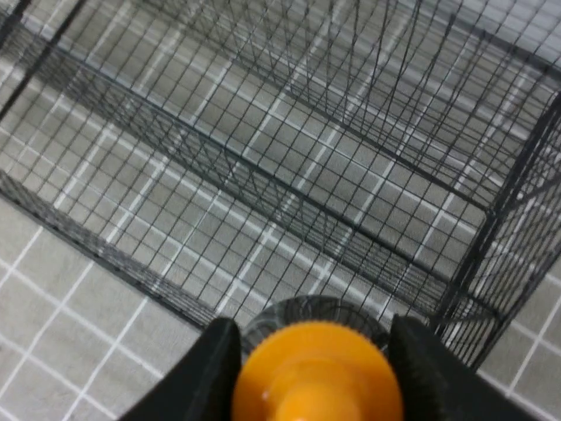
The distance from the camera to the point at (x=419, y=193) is 39.6 centimeters.
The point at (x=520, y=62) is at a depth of 40.5 centimeters.
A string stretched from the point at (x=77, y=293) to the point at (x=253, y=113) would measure 19.8 centimeters.
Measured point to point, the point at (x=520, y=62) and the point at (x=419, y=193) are 12.8 centimeters apart.
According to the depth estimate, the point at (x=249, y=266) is 40.0 centimeters from the camera.
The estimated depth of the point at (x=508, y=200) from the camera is 39.0 centimeters.
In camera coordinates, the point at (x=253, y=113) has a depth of 42.6 centimeters.
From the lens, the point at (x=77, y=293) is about 42.1 centimeters away.
